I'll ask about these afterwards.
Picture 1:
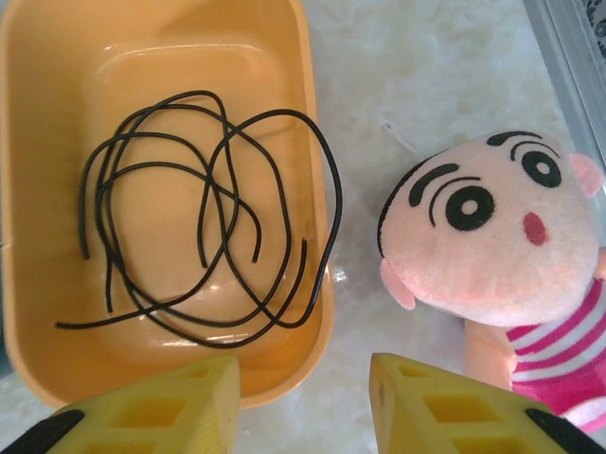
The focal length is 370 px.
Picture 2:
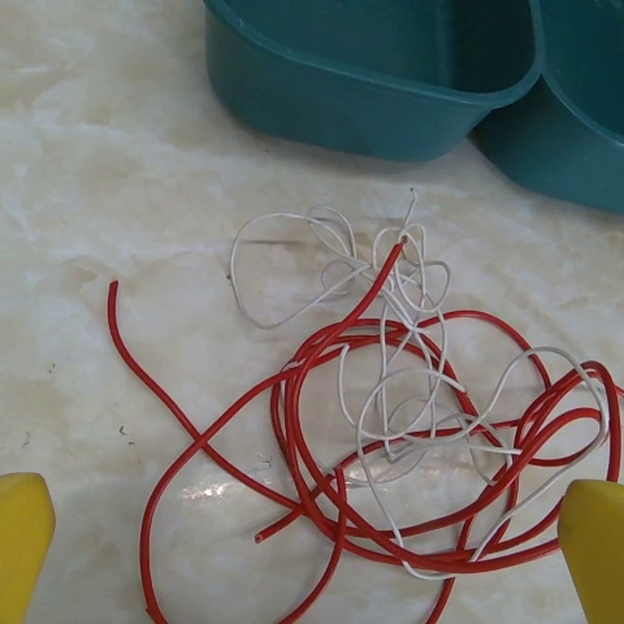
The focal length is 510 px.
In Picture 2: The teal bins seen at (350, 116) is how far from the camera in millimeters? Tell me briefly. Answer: About 231 millimeters.
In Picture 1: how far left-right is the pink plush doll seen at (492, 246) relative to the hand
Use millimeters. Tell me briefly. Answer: That's 86 millimeters right.
